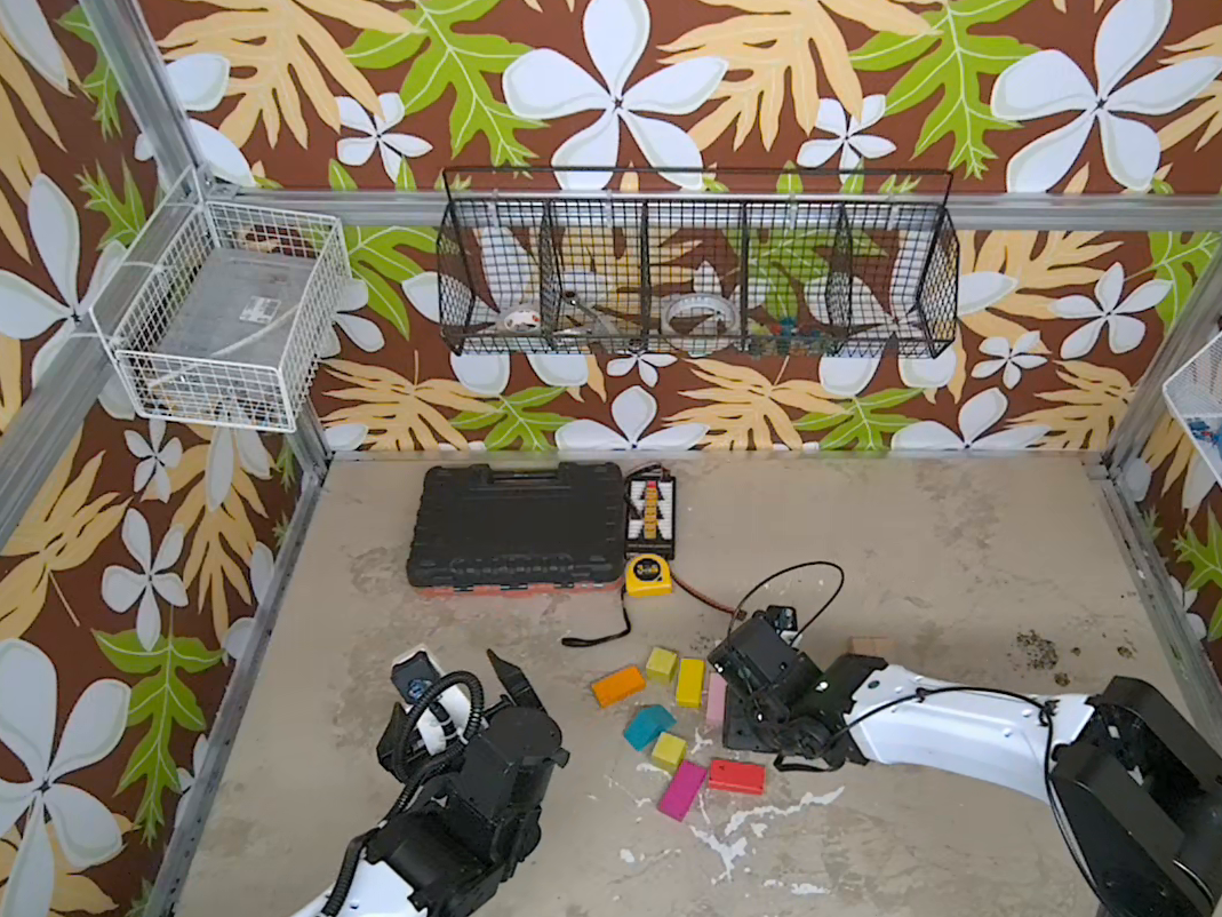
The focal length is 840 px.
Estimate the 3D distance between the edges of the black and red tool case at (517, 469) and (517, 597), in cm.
19.7
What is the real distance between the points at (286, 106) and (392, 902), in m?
0.795
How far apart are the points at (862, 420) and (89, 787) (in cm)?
101.2
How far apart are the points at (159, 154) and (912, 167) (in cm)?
80.7
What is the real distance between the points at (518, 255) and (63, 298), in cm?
44.8
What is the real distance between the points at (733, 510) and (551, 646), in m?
0.323
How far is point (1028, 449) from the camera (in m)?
1.269
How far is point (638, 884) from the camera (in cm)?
85.3
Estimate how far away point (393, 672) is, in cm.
67.2
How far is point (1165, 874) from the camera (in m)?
0.467
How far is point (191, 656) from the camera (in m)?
0.957
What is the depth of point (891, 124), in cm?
88.7
